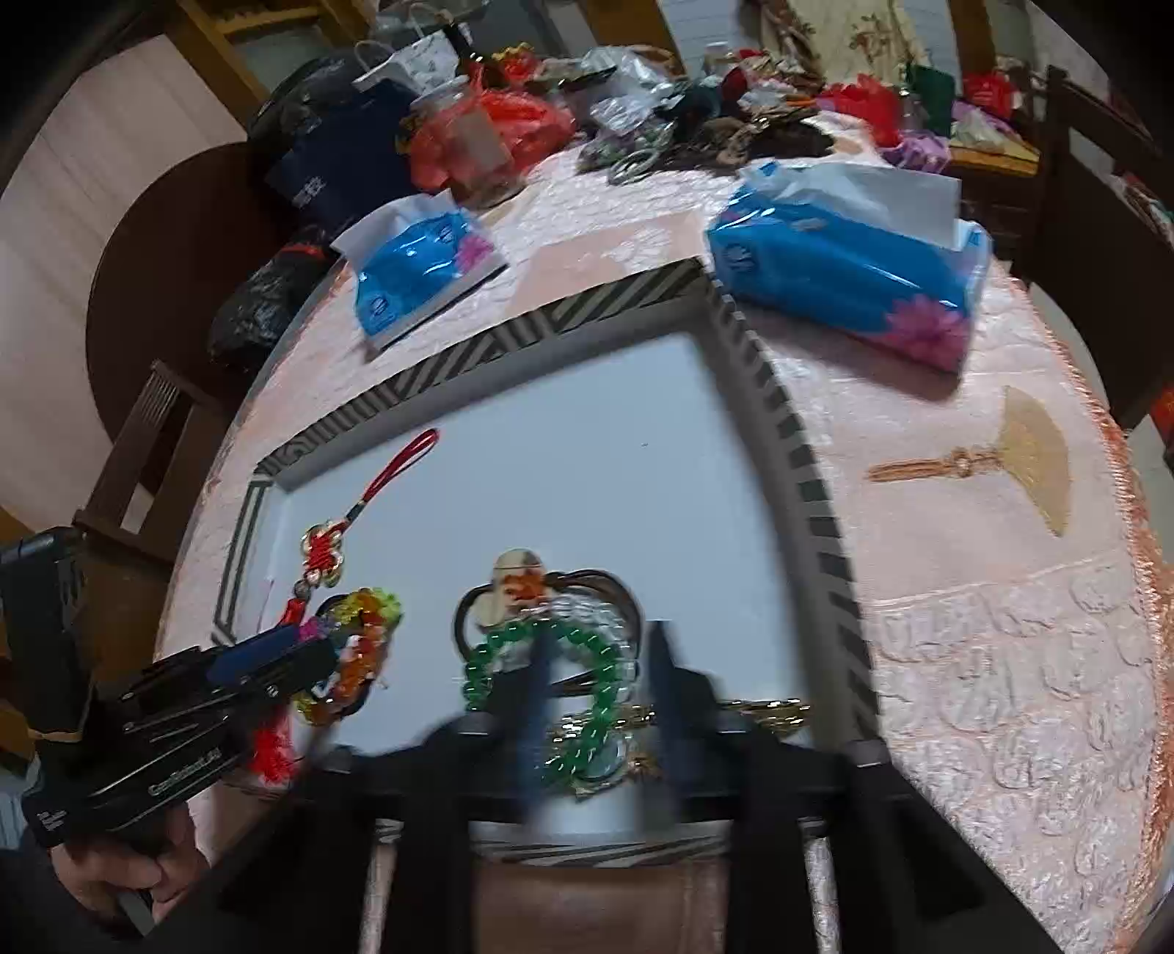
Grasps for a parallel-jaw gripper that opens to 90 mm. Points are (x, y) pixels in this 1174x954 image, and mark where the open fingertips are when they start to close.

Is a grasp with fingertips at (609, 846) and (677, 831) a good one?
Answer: No

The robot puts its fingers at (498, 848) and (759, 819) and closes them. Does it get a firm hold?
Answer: Yes

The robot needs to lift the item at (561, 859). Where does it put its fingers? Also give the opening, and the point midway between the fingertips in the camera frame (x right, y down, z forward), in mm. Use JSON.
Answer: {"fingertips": [[616, 801], [619, 880]], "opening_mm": 28, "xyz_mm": [9, 101, 116]}

